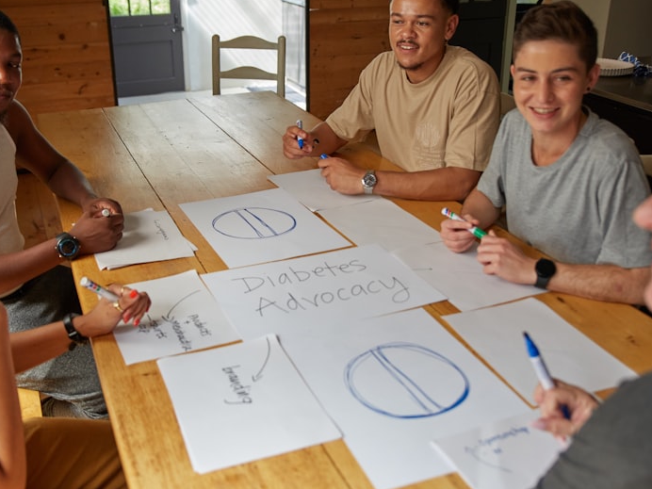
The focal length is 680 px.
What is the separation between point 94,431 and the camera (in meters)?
1.34

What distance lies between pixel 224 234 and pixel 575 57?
2.75 feet

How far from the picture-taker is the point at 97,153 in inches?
86.1

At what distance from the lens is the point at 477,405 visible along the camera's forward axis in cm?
96

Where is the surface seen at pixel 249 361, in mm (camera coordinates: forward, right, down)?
(1068, -122, 185)

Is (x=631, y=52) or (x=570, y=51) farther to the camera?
(x=631, y=52)

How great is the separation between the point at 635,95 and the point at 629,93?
0.03 m

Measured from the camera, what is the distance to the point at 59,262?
1525 mm

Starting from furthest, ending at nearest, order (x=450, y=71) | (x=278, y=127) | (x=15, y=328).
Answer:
1. (x=278, y=127)
2. (x=450, y=71)
3. (x=15, y=328)

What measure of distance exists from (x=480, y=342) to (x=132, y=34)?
5.71 m

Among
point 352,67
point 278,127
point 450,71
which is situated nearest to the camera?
point 450,71

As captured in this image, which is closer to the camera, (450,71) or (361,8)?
(450,71)

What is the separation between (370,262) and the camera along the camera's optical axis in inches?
55.1

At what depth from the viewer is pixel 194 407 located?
97 cm

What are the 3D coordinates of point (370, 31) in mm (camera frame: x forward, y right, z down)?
(4915, 323, -1546)

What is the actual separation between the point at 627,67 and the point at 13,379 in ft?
9.29

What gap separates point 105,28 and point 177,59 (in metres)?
2.08

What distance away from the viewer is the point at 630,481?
57cm

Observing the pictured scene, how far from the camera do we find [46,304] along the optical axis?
67.4 inches

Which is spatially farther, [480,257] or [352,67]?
[352,67]

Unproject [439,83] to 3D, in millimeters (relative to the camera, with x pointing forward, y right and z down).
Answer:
(2025, 336, -479)

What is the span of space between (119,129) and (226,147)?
1.64 feet

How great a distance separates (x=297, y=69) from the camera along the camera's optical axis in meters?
6.32
